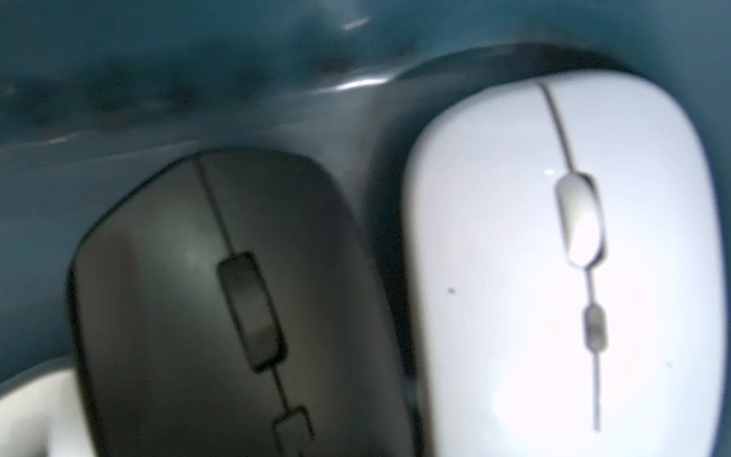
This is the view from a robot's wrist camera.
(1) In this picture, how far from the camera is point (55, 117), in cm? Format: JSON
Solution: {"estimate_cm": 8.0}
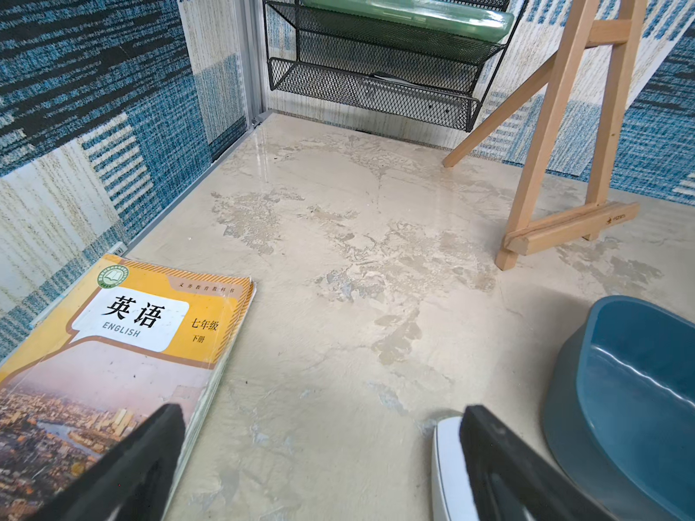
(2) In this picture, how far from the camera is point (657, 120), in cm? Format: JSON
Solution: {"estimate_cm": 47.6}
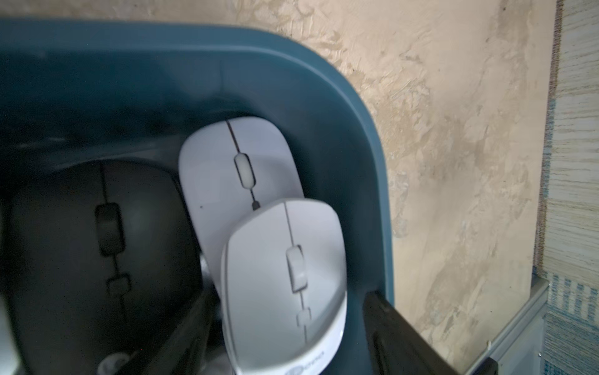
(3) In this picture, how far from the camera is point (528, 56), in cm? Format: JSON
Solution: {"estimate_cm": 23.7}
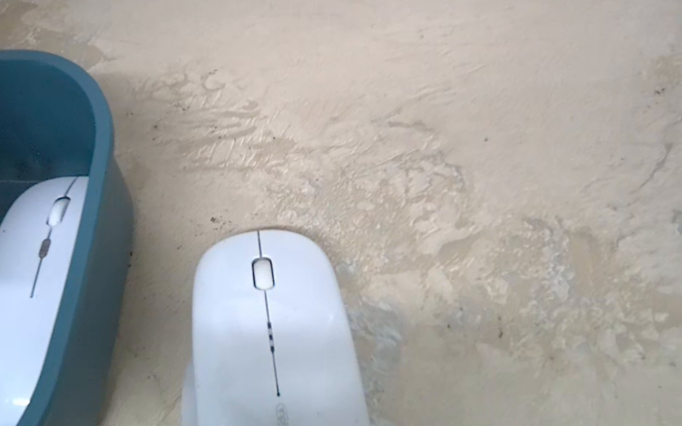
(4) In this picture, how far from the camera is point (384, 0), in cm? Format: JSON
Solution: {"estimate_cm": 29.4}
